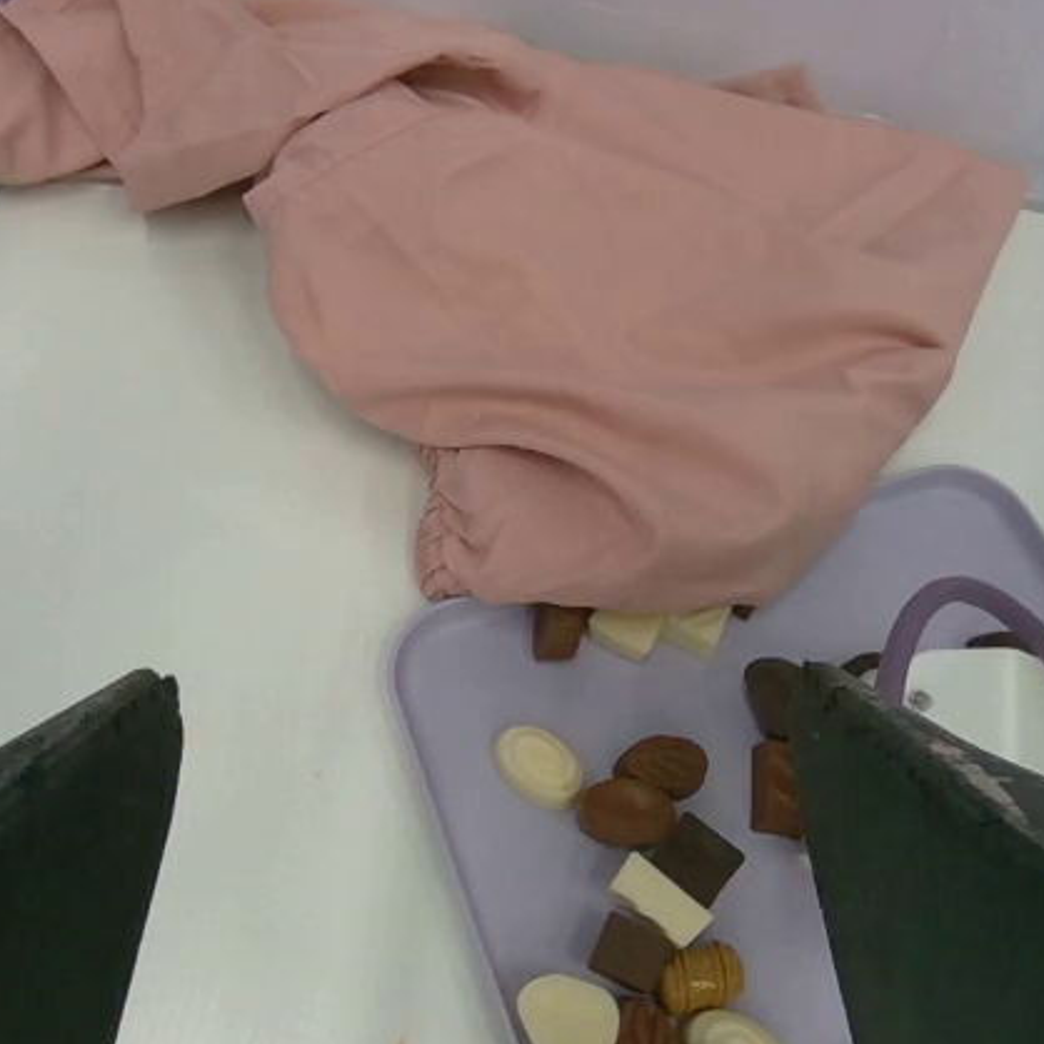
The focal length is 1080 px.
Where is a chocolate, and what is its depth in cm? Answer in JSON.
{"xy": [668, 760], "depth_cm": 41.1}
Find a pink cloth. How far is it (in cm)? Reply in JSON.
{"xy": [630, 273], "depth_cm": 49.0}
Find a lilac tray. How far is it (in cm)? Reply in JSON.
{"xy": [945, 523], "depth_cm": 49.8}
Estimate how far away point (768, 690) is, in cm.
42.7
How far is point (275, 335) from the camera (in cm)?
51.6
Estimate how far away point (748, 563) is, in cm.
42.0
